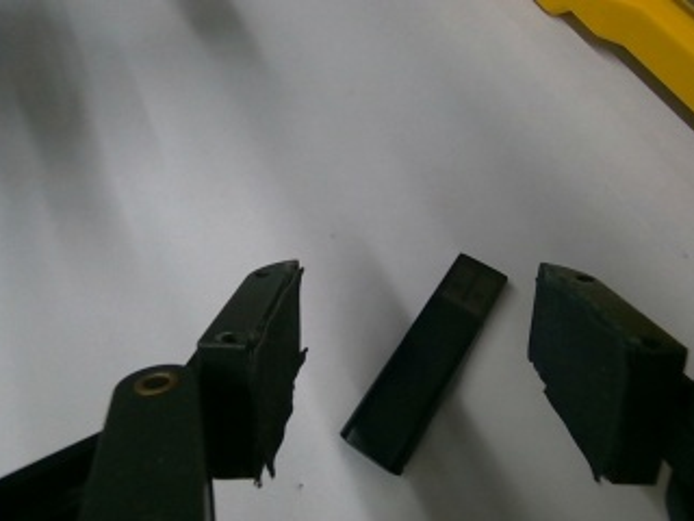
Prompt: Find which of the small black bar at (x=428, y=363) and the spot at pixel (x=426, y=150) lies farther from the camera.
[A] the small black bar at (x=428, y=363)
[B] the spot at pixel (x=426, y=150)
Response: B

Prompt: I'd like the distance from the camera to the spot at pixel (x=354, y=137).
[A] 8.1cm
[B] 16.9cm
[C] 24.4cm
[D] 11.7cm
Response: B

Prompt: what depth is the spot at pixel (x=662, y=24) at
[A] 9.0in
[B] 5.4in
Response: B

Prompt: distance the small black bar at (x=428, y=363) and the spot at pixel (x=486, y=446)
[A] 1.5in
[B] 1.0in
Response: B

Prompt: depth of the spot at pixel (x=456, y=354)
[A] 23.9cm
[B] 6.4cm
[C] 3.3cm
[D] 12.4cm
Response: D

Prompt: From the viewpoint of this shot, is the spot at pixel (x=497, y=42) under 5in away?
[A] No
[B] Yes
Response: A

